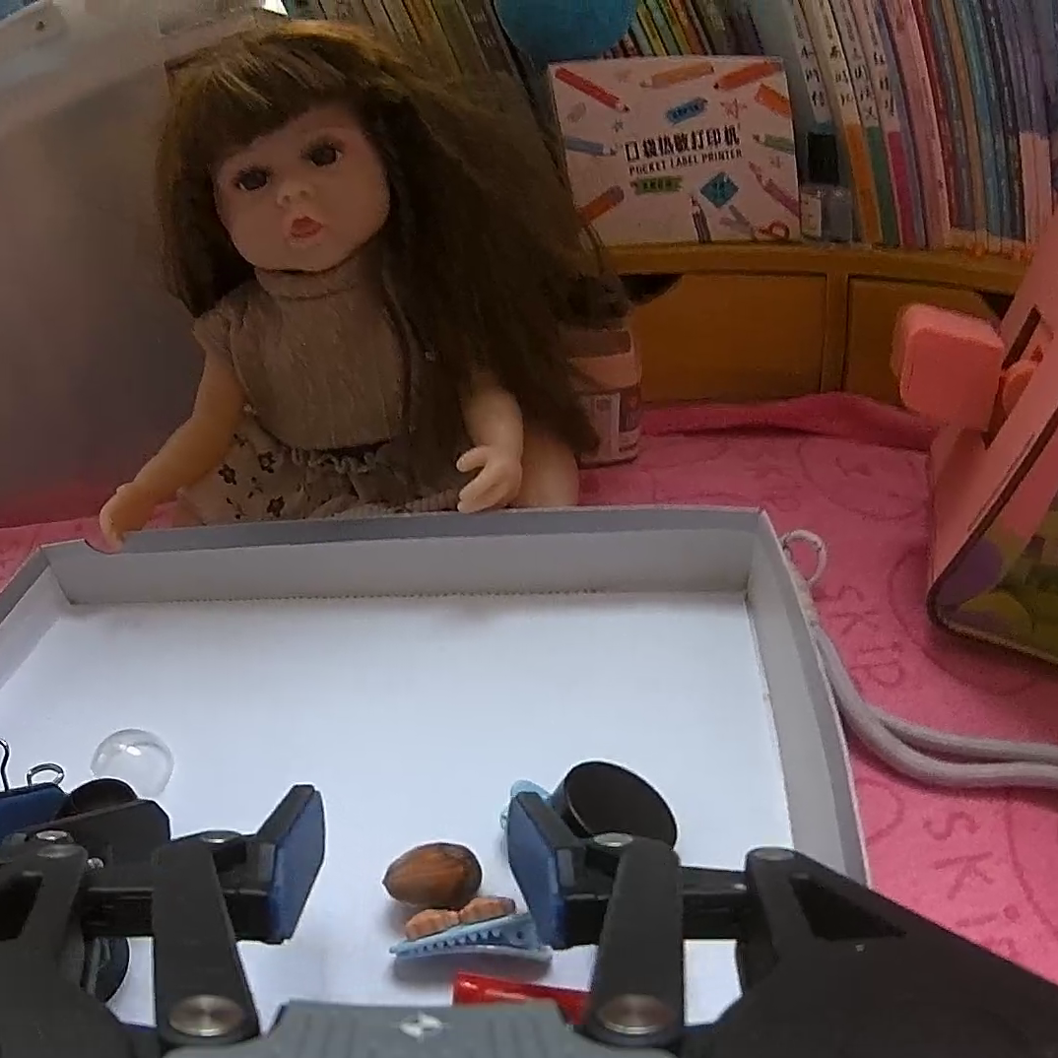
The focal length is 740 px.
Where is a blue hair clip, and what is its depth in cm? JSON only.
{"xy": [510, 936], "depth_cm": 16.1}
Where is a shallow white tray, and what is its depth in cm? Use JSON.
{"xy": [407, 664], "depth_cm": 25.1}
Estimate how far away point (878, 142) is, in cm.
25.7
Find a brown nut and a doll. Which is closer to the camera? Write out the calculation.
Brown nut: pixel (439, 873), depth ≈ 17.4 cm
Doll: pixel (379, 255), depth ≈ 25.9 cm
Depths: 17.4 < 25.9
Answer: brown nut
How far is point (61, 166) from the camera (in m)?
0.315
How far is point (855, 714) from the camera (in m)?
0.189
